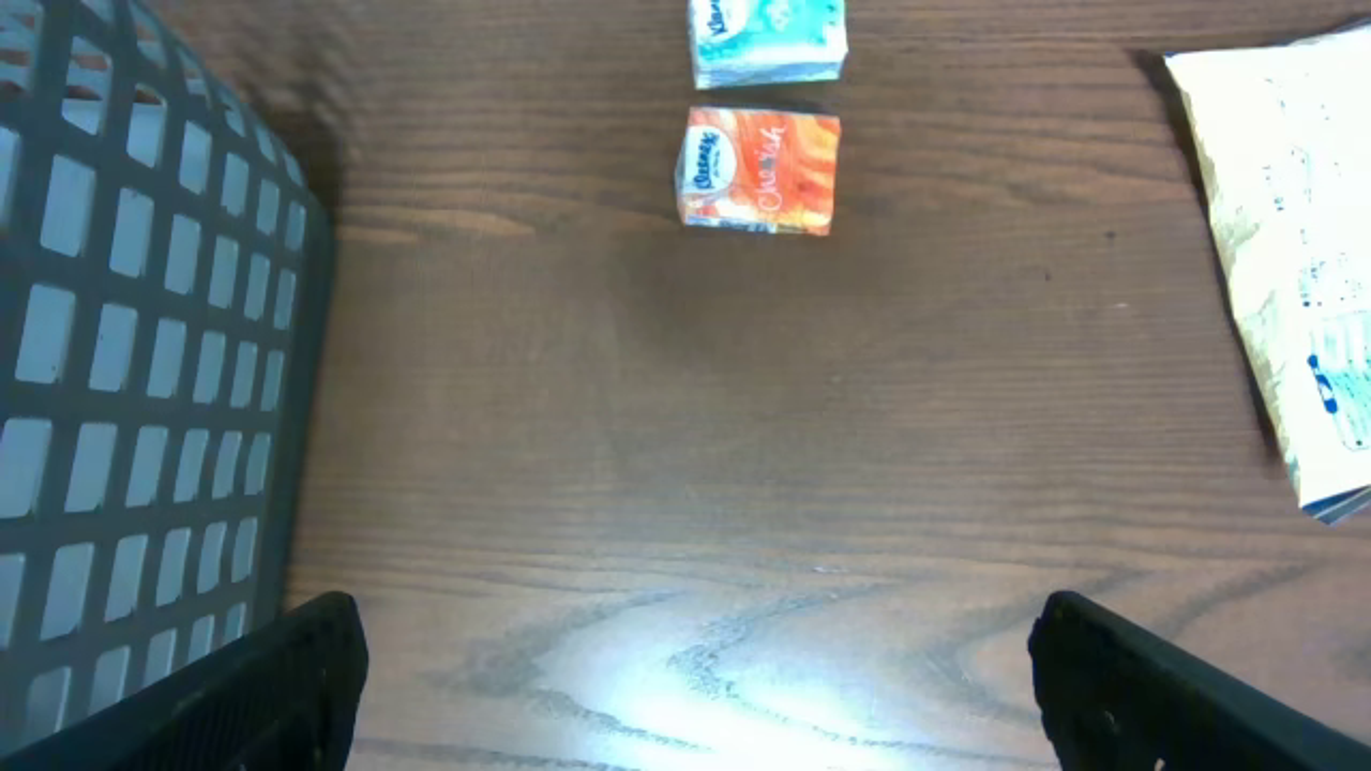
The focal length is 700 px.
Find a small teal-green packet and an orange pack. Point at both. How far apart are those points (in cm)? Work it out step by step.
Small teal-green packet: pixel (763, 41), depth ≈ 33.3 cm
Orange pack: pixel (759, 157), depth ≈ 32.8 cm
Gap across the image ≈ 5.8 cm
Depth gap = 33.3 - 32.8 = 0.5 cm
Distance = √(gap across the image² + depth gap²) = √(5.8² + 0.5²) = 5.8 cm
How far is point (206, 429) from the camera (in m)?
0.257
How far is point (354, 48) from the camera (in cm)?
37.4
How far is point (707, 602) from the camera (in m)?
0.332
